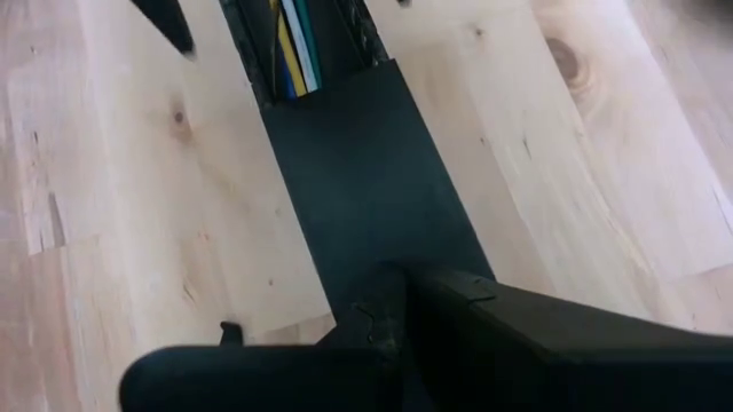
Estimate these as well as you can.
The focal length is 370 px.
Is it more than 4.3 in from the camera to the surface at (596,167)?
yes
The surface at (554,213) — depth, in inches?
6.4 in
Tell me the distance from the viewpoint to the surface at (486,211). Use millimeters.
165 mm
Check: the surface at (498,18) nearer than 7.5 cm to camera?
no
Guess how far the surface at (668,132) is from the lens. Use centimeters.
16.7 cm
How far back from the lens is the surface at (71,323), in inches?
6.5 in
